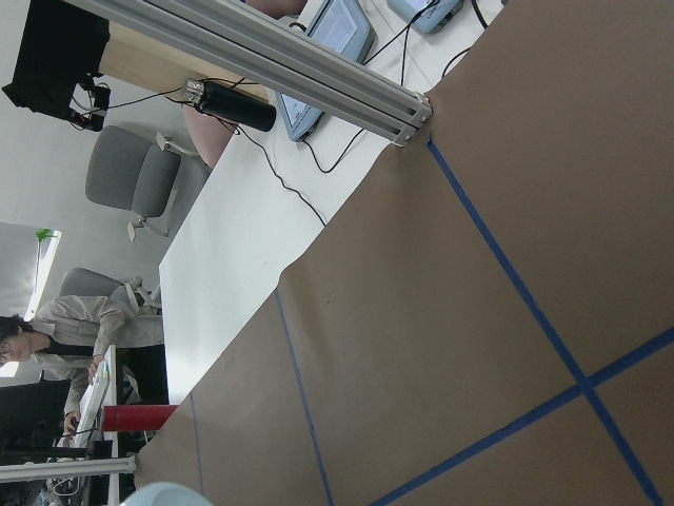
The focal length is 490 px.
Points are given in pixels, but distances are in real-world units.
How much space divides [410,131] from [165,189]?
237.8 cm

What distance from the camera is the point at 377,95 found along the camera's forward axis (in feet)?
1.932

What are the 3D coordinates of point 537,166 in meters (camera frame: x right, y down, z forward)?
(0.207, -0.089, 0.505)

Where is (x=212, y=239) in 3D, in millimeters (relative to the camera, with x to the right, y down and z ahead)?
(-371, -34, 1432)

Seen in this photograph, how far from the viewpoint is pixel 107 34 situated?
1052 mm

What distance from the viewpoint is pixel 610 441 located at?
0.406 m

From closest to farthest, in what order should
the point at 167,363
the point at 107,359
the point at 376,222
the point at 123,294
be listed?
the point at 376,222 < the point at 167,363 < the point at 107,359 < the point at 123,294

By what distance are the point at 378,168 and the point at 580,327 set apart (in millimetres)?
362

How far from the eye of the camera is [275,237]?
1.139 meters

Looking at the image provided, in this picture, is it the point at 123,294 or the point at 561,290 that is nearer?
the point at 561,290

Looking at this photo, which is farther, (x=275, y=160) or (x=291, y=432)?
(x=275, y=160)

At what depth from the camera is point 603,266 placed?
17.14 inches

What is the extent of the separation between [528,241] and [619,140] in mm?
124

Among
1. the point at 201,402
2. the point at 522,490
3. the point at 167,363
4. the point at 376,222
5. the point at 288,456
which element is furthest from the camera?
the point at 167,363

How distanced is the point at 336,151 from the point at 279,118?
0.299m

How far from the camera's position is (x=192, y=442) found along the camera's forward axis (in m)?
1.059

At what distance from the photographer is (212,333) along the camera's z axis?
1.321m

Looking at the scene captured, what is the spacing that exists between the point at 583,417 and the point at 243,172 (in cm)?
109.2

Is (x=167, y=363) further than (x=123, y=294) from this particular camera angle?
No

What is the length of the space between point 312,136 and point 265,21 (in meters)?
0.592

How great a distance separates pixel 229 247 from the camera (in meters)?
1.331

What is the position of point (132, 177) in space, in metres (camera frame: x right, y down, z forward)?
(-1.151, -0.412, 2.718)

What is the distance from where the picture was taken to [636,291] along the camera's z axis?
16.17 inches
